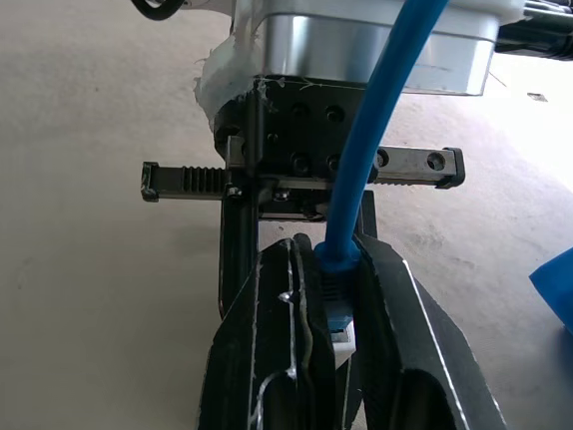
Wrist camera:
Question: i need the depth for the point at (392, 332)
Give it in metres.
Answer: 0.06 m.

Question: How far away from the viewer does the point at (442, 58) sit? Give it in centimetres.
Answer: 9 cm.

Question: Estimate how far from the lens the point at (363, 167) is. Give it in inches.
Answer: 3 in.

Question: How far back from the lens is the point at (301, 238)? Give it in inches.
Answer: 4 in.

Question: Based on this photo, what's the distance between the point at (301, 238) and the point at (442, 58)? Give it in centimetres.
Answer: 5 cm.

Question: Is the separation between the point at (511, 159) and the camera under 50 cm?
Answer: Yes.

